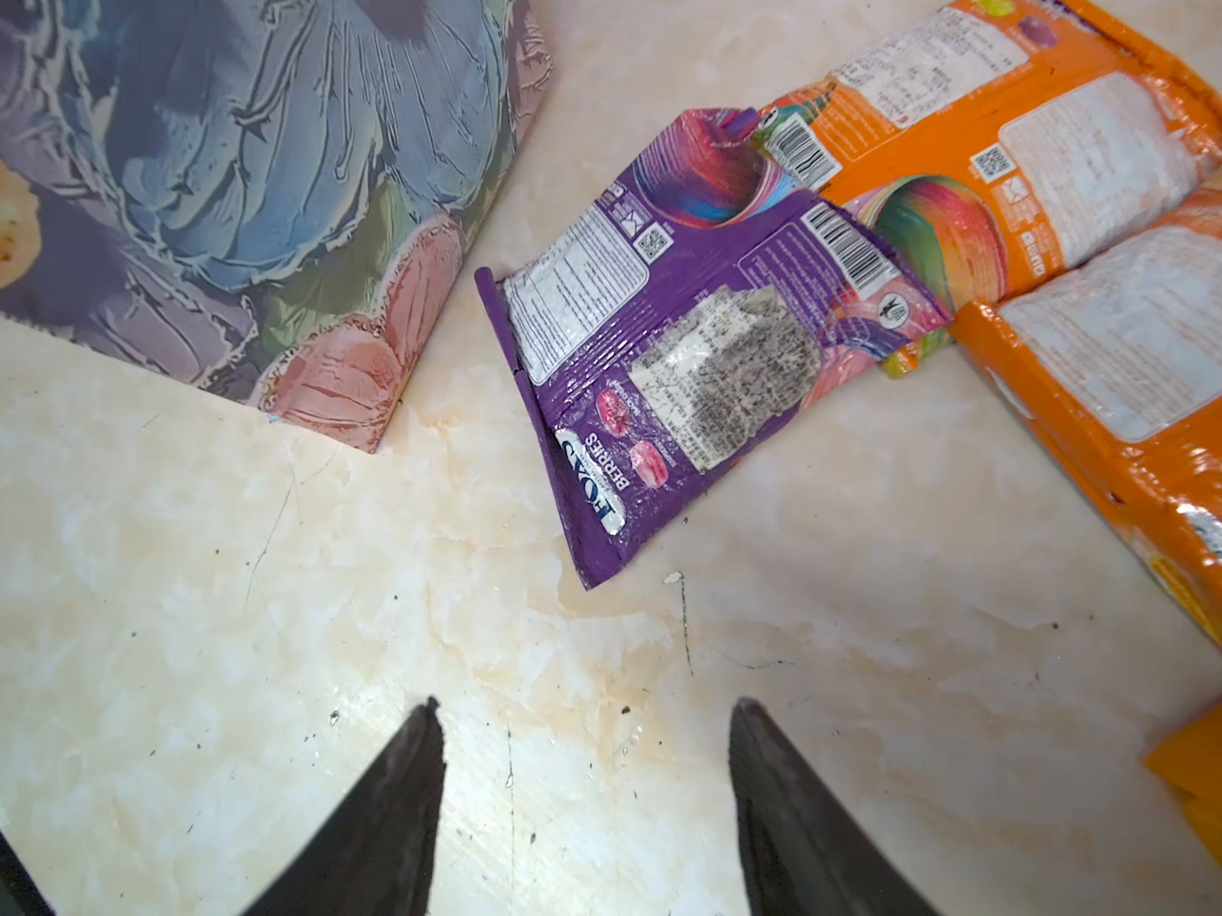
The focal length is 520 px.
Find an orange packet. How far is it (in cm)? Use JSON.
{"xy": [1014, 132], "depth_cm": 19.7}
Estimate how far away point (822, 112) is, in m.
0.218
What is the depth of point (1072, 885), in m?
0.154
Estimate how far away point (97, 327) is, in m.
0.124
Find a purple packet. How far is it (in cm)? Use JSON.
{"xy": [713, 298], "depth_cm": 18.6}
